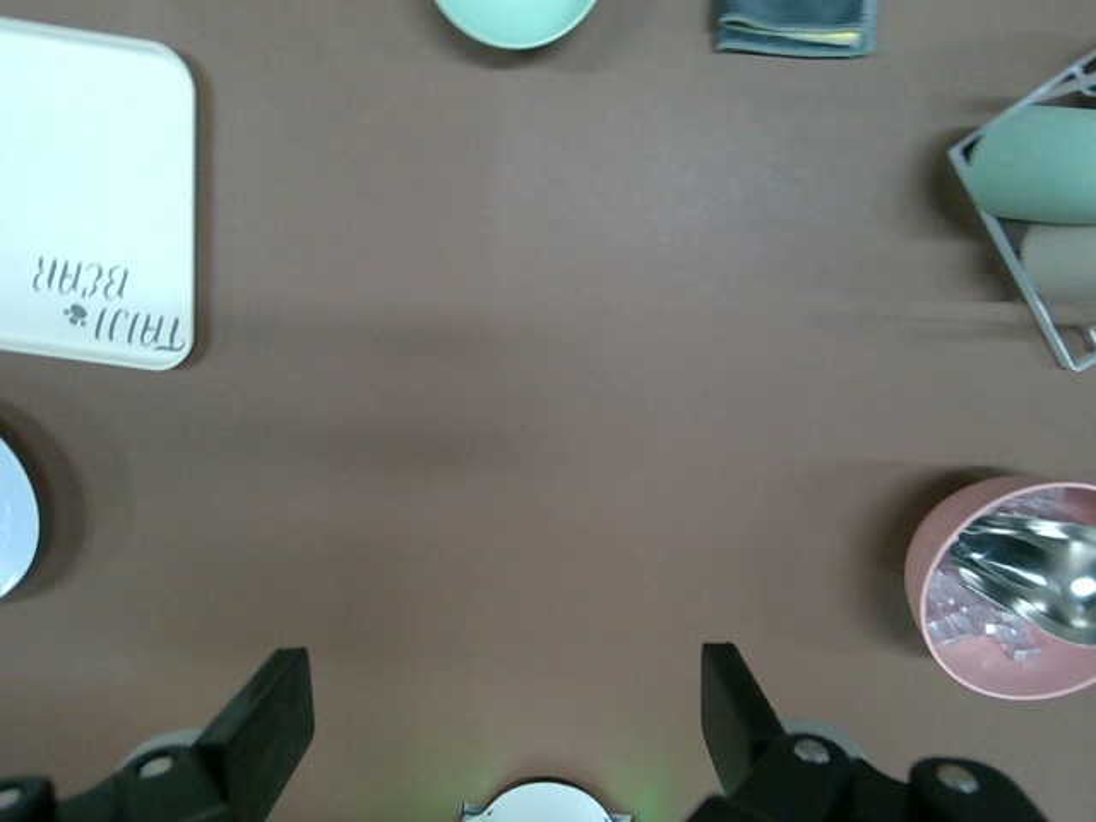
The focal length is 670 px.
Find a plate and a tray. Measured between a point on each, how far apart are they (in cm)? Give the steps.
Plate: pixel (504, 24), depth ~ 50.4 cm
Tray: pixel (96, 107), depth ~ 53.9 cm
Gap across the image ~ 34.1 cm
Depth gap = 53.9 - 50.4 = 3.5 cm
Distance = sqrt(gap across the image**2 + depth gap**2) = sqrt(34.1**2 + 3.5**2) = 34.3 cm
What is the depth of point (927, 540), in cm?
55.7
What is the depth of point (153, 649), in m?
0.669
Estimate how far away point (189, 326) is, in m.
0.578
